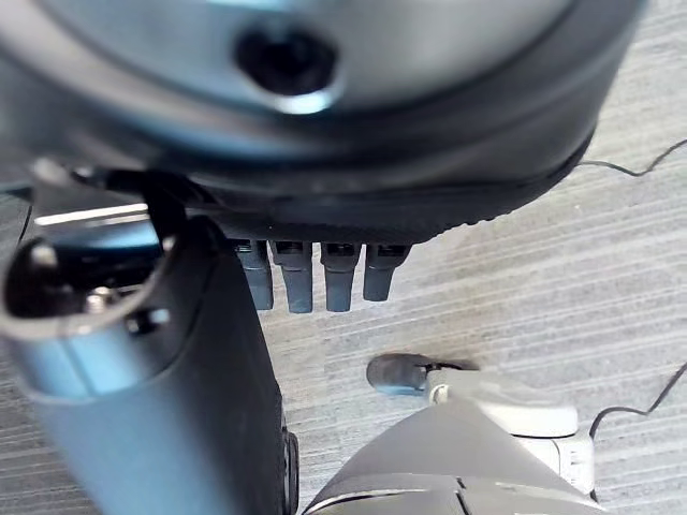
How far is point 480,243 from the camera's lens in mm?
564

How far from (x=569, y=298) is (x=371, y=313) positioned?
33.4 centimetres

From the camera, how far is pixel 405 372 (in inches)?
21.39

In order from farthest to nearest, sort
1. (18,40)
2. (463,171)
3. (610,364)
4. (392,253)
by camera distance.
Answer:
(610,364) → (392,253) → (463,171) → (18,40)

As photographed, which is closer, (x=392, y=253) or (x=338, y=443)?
(x=392, y=253)

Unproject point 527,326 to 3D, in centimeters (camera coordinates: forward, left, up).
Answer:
(55.0, -31.6, -9.7)

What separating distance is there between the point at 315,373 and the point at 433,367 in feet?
0.692

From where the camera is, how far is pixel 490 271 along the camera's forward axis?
0.559 meters

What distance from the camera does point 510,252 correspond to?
55.9 centimetres

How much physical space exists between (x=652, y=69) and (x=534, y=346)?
53.2cm

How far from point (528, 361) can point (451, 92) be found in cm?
61.1

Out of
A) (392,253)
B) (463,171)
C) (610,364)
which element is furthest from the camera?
(610,364)

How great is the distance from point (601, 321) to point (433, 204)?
63.5 cm

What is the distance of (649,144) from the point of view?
1.795ft

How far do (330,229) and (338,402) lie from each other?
22.45 inches

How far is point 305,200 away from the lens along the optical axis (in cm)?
6.3

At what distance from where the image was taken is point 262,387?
0.070 meters

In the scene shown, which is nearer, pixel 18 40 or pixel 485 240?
pixel 18 40

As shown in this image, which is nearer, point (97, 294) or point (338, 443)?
point (97, 294)

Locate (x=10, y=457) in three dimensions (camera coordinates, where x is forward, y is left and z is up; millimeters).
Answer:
(776, 815, -462)

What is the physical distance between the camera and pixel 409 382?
0.537 meters

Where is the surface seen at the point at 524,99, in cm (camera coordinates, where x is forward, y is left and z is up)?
(5.1, -2.9, 2.7)

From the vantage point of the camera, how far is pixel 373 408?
580 millimetres
